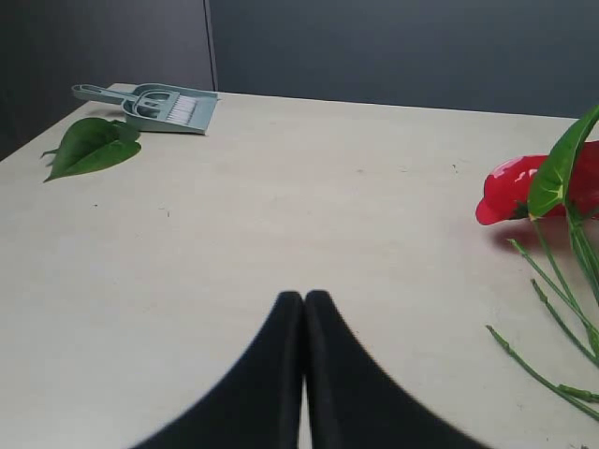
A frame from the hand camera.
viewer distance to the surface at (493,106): 0.865m
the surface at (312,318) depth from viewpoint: 0.098m
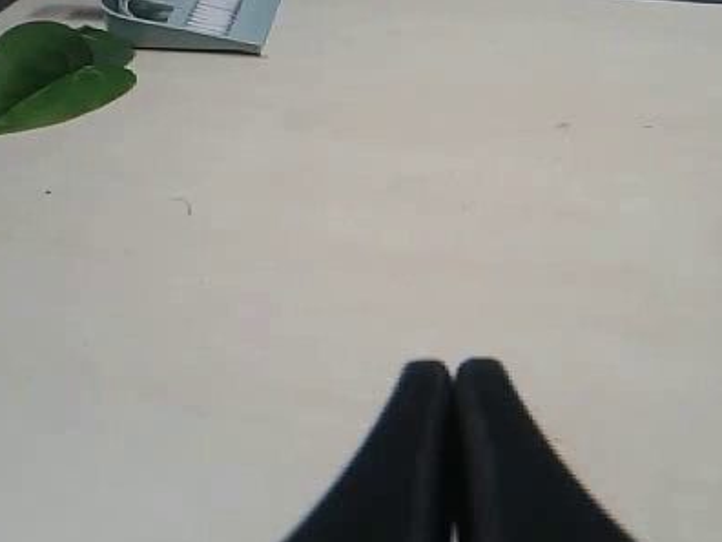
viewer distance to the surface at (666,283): 0.386m
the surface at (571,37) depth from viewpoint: 0.585m
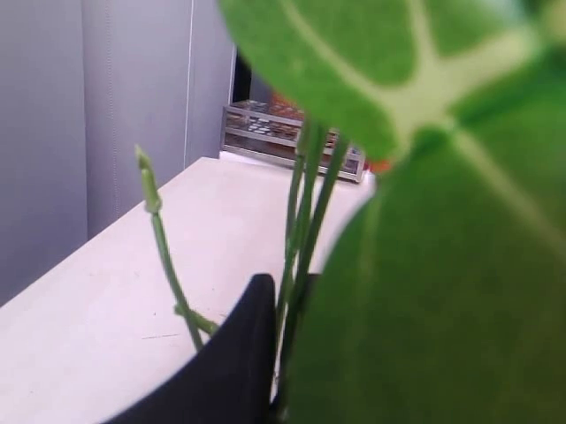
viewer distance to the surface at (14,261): 0.812m
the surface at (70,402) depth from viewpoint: 0.262m
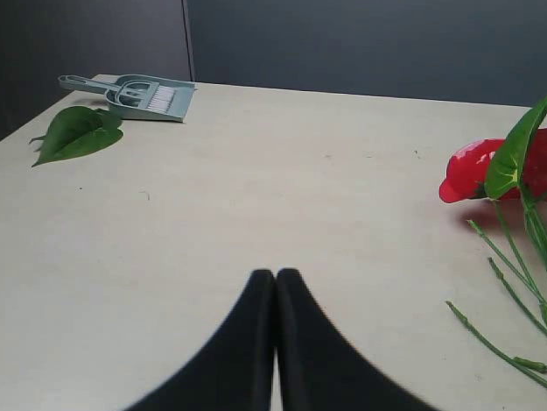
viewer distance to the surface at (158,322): 0.310m
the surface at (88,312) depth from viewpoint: 0.316m
